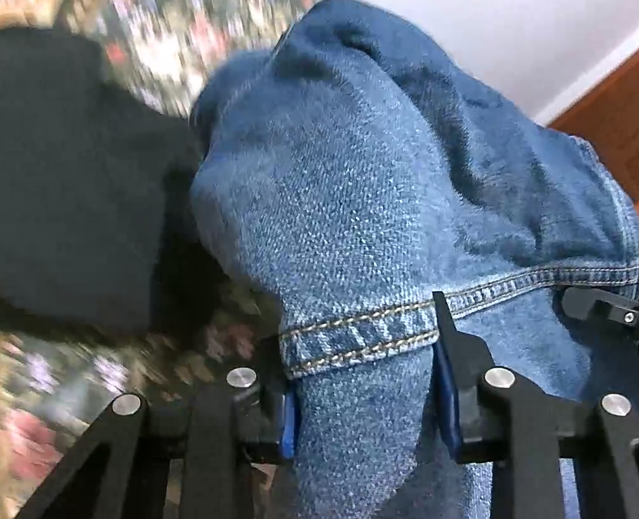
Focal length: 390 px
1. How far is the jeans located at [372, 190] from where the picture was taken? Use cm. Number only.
10.0
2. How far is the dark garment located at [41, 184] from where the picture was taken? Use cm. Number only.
21.8
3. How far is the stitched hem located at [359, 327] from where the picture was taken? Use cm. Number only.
8.5
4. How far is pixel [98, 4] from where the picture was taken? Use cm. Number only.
30.7
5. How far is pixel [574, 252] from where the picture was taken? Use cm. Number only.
16.0
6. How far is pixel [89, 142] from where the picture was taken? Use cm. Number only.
29.0
